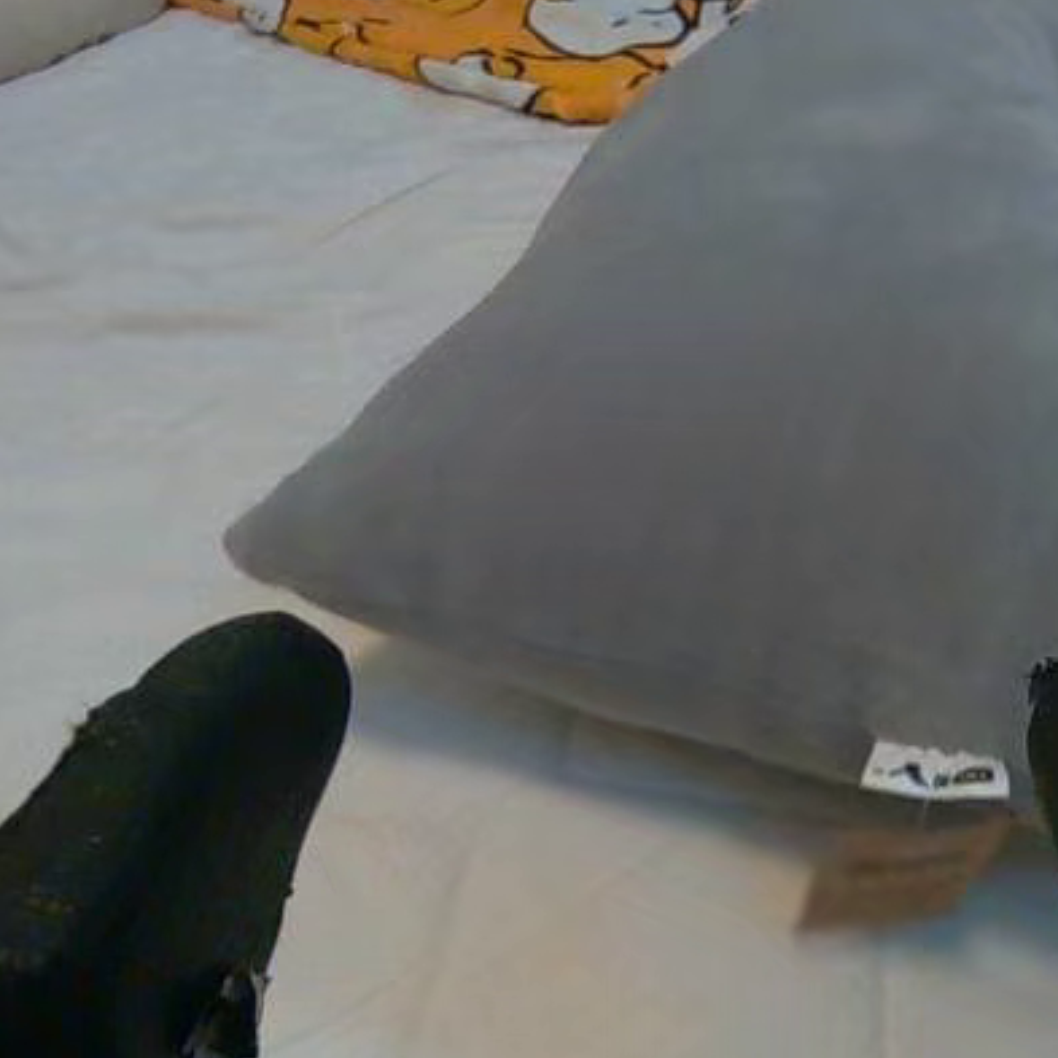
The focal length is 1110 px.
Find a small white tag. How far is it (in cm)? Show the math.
Position in the image: (930, 773)
Edges: (864, 764), (1008, 785)
Size in pixels = √((1008 - 864)² + (785 - 764)²) = 146 px
Actual size ≈ 2.8 cm
Distance from the camera = focal length · actual size / size in pixels = 1110 · 2.8 / 146 = 21.3 cm
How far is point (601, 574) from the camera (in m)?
0.244
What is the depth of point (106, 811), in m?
0.067
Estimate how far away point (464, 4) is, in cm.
85.1
